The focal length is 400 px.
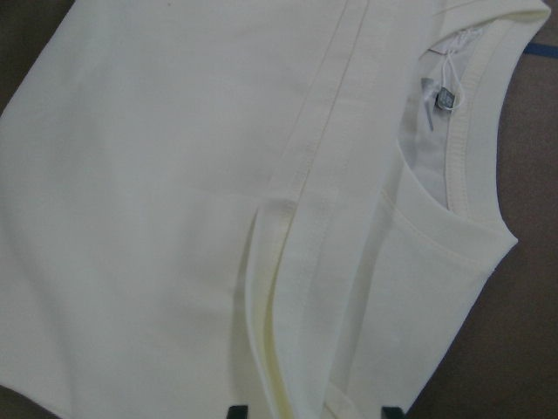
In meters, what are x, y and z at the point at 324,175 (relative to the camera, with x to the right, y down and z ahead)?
(0.028, -0.020, 0.249)

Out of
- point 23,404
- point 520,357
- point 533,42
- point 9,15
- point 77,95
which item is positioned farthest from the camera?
point 9,15

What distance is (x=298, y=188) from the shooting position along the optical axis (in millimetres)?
248

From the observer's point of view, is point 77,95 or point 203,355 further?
point 77,95

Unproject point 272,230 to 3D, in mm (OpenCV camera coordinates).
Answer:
(-5, 13, 239)

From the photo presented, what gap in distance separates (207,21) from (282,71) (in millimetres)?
79

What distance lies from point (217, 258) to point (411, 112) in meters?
0.15

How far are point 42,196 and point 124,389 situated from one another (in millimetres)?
140

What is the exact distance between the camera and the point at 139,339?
223 millimetres

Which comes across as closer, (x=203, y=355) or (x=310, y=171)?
(x=203, y=355)

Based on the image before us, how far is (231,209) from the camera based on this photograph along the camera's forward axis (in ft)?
0.81

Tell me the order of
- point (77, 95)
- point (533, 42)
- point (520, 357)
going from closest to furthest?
1. point (520, 357)
2. point (533, 42)
3. point (77, 95)

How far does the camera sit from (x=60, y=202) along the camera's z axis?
266 millimetres

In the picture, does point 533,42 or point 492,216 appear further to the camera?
point 533,42

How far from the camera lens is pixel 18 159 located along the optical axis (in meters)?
0.28

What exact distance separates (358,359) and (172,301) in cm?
10.7

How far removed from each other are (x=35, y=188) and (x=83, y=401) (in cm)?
14.4

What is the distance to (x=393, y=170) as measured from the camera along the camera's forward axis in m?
0.24

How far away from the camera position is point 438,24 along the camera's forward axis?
28.5 centimetres

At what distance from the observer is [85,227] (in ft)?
0.84

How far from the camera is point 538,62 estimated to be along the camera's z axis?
0.866 ft

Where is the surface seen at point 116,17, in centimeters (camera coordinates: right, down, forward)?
(-13.2, -15.5, 32.5)

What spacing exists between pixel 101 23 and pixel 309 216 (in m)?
0.24
